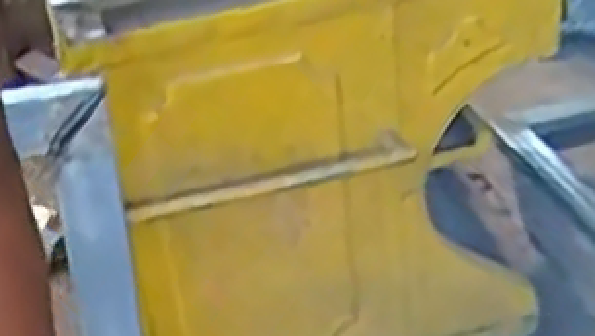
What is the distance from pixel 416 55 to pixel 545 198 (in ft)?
2.189

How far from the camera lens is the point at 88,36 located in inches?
47.84

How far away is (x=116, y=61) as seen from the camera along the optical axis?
4.100 feet

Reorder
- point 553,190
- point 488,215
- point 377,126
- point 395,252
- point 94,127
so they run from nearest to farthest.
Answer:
1. point 94,127
2. point 377,126
3. point 395,252
4. point 553,190
5. point 488,215

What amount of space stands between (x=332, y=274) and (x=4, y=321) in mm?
1064

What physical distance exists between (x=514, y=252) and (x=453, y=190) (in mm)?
179

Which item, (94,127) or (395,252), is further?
(395,252)

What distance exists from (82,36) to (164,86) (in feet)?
0.367

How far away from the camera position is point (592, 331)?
1709mm

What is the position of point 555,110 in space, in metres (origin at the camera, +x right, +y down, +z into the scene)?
(0.532, -0.120, 2.317)

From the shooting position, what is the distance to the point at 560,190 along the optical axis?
183.6cm

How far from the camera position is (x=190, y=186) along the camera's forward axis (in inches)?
51.83

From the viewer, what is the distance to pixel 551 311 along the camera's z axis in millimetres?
1757

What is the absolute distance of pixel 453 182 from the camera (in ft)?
7.077

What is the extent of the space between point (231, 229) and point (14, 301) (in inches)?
37.09

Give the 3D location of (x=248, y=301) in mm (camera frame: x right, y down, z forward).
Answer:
(-65, 177, 1450)

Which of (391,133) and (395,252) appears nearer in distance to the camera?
(391,133)

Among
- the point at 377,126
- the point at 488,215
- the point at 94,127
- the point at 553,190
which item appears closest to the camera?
the point at 94,127

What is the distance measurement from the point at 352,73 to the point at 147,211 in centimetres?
29.7

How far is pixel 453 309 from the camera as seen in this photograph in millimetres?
1556

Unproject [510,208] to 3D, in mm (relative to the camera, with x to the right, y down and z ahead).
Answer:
(384, 72, 2019)

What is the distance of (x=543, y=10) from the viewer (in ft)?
4.360

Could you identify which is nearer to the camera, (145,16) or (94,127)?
(94,127)
